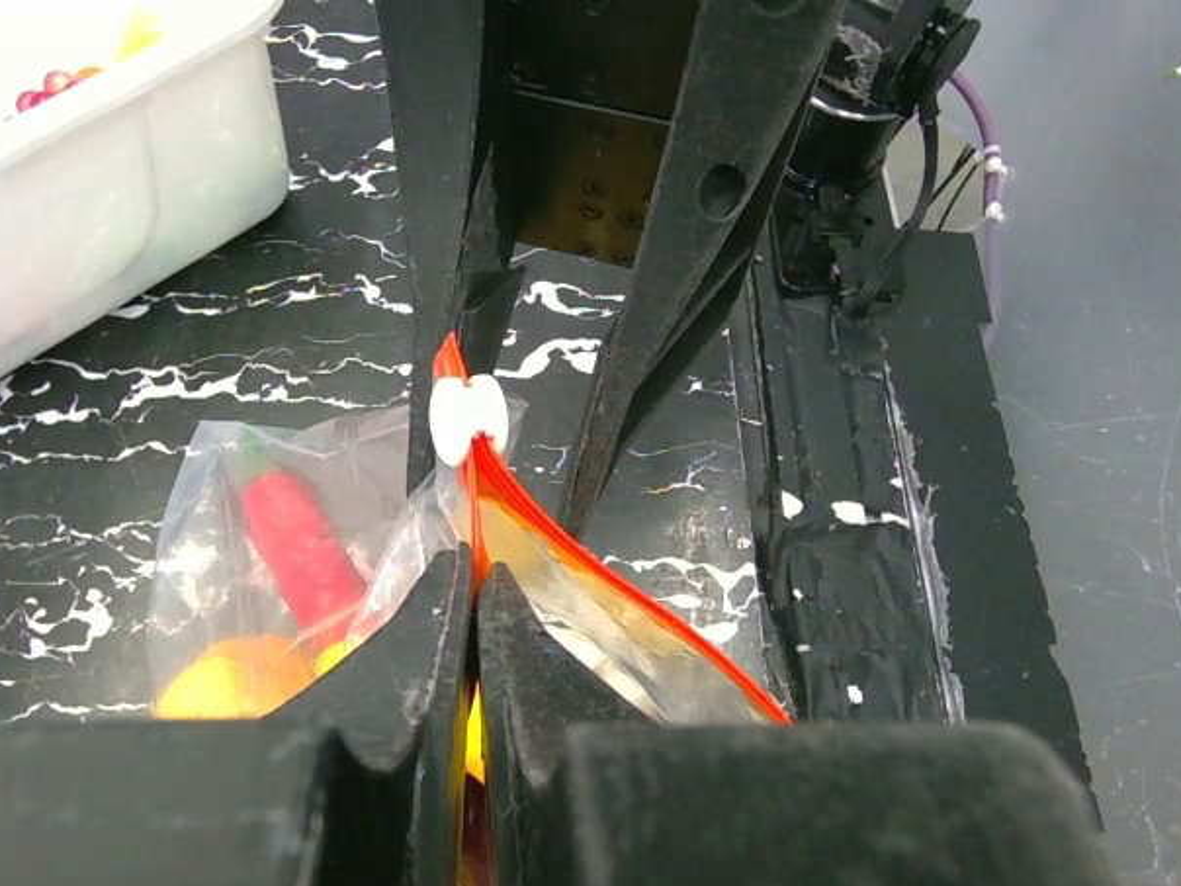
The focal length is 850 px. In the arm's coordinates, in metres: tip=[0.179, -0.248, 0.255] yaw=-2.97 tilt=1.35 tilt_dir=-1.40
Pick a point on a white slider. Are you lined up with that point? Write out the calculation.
White slider: at (468, 401)
Where the gripper would land if lowered straight down: (488, 781)
Error right in the picture ≈ -0.001 m
Error up in the picture ≈ 0.032 m
Picture right, in the arm's axes = (cos(yaw), sin(yaw)) = (cos(-2.97), sin(-2.97)) = (-0.985, -0.171)
Picture up, in the arm's axes = (-sin(yaw), cos(yaw)) = (0.171, -0.985)
Move = error right × picture right + error up × picture up = -0.001 × (-0.985, -0.171) + 0.032 × (0.171, -0.985) = (0.006, -0.031) m
Goal = tip + move = (0.179, -0.248) + (0.006, -0.031) = (0.185, -0.279) m
Distance to move = √(0.006² + (-0.031)²) = 0.032 m
Lined up (within 0.02 m)? 0.032 ≥ 0.02, so no
